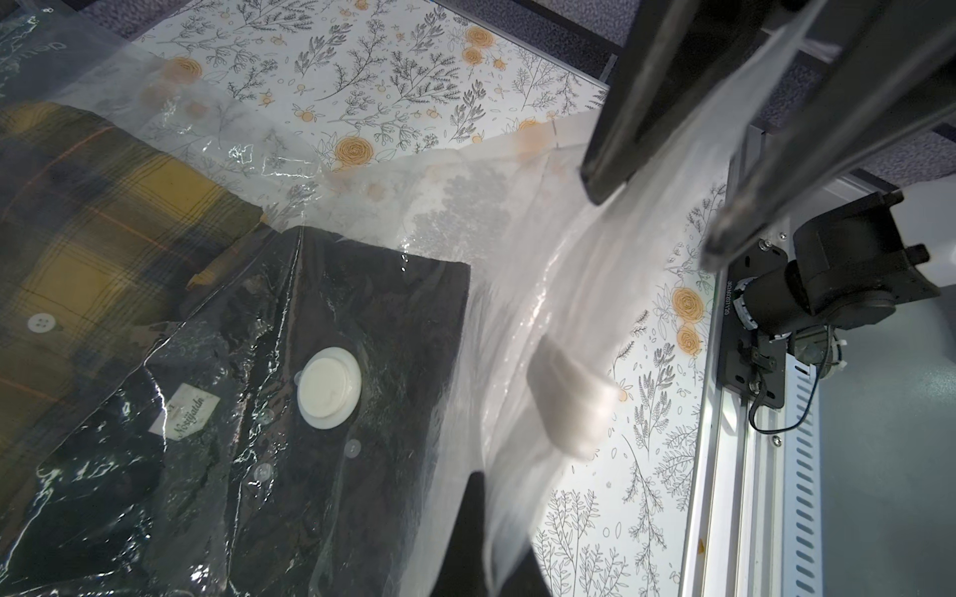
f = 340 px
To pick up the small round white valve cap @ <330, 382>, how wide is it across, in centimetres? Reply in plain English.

The small round white valve cap @ <330, 382> is approximately 4.2 cm in width.

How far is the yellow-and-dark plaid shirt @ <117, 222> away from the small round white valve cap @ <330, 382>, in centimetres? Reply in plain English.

Between the yellow-and-dark plaid shirt @ <117, 222> and the small round white valve cap @ <330, 382>, the distance is 18.8 cm.

